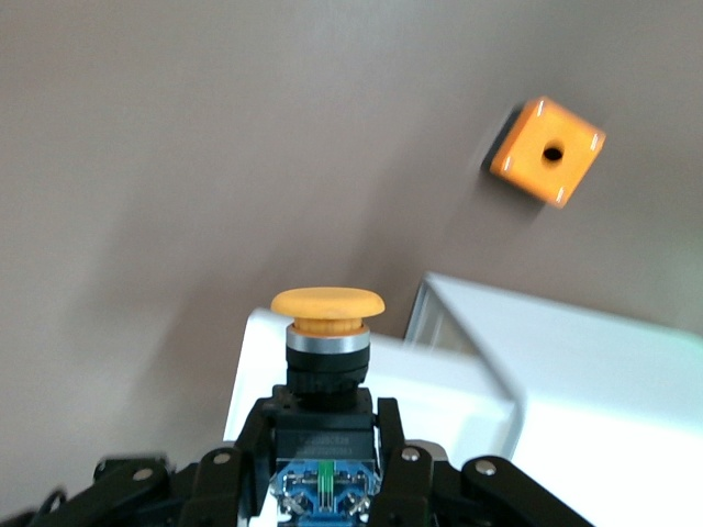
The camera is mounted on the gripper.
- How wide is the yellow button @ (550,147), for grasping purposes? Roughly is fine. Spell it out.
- nine centimetres
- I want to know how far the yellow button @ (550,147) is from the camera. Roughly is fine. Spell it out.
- forty-two centimetres
